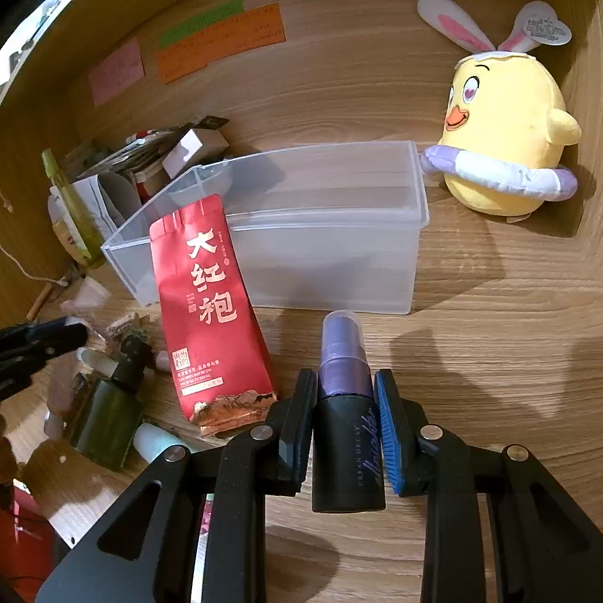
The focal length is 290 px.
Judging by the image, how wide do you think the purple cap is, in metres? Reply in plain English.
Around 0.019 m, I'd say.
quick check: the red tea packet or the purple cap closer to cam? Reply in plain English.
The purple cap is nearer.
